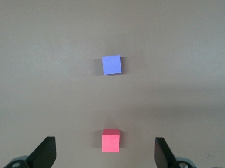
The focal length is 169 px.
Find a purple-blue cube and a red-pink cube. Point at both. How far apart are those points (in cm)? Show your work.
Purple-blue cube: at (112, 64), depth ≈ 56.8 cm
Red-pink cube: at (110, 141), depth ≈ 58.4 cm
Difference across the image ≈ 26.4 cm
Depth difference = 58.4 - 56.8 = 1.6 cm
Distance = √(difference across the image² + depth difference²) = √(26.4² + 1.6²) = 26.4 cm
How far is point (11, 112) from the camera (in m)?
0.638
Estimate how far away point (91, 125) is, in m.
0.640
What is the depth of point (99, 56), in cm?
62.3
